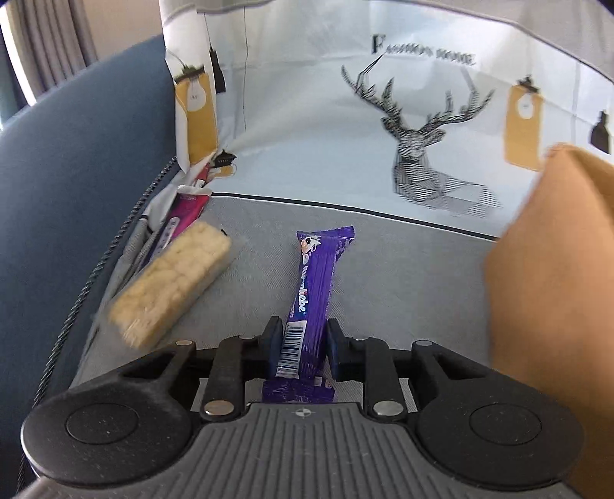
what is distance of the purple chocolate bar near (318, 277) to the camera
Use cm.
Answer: Roughly 14.6cm from the viewpoint.
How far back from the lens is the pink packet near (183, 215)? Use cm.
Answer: It's roughly 25.6cm from the lens.
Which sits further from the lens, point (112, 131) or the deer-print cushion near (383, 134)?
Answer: The deer-print cushion near (383, 134).
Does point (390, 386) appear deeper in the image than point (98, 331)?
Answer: no
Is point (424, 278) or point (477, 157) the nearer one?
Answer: Point (424, 278), it seems.
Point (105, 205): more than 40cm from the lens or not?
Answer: no
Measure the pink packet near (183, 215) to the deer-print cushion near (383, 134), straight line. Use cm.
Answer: About 24.1cm.
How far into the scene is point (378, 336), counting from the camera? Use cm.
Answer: 18.7cm or so.
